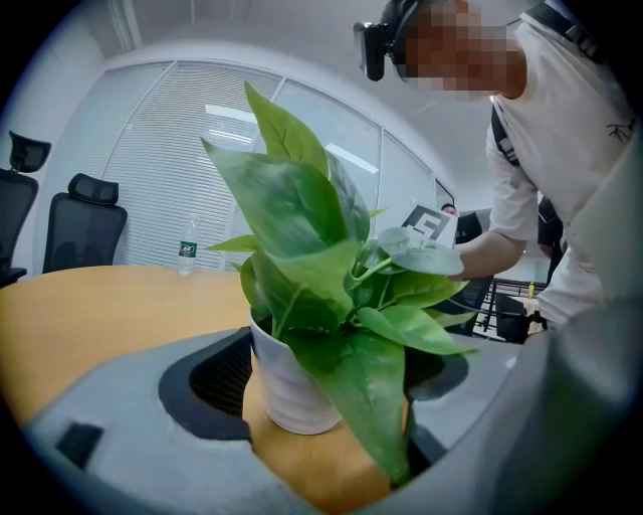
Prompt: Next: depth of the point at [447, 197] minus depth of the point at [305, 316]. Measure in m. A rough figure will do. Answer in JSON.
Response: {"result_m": 2.02}

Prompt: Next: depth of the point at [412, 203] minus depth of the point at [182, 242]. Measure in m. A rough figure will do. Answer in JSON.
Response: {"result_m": 1.13}

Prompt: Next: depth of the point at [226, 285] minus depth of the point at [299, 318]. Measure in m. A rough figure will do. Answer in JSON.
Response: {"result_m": 0.37}

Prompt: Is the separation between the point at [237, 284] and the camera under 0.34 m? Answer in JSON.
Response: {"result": false}

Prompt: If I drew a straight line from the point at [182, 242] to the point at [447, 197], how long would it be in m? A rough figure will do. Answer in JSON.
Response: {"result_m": 3.30}

